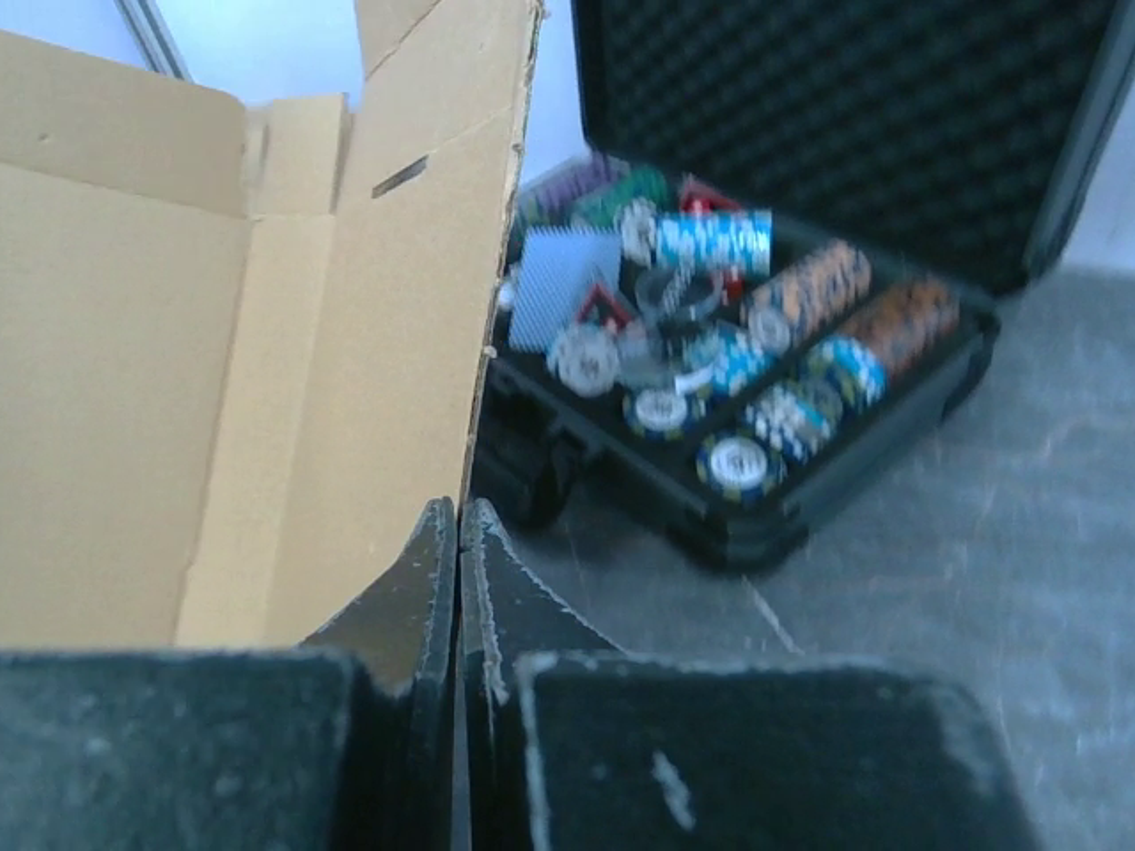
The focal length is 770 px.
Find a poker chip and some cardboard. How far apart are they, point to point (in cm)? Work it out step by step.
Poker chip: pixel (740, 468), depth ~ 37.1 cm
Cardboard: pixel (109, 296), depth ~ 34.7 cm
Offset in the image plane ~ 30.6 cm
Depth offset = 37.1 - 34.7 = 2.4 cm
Distance = sqrt(offset in the image plane**2 + depth offset**2) = sqrt(30.6**2 + 2.4**2) = 30.7 cm
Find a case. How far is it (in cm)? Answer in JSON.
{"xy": [896, 119], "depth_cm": 41.4}
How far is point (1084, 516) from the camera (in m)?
0.369
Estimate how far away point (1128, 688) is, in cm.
31.5
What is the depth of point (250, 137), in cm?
35.5
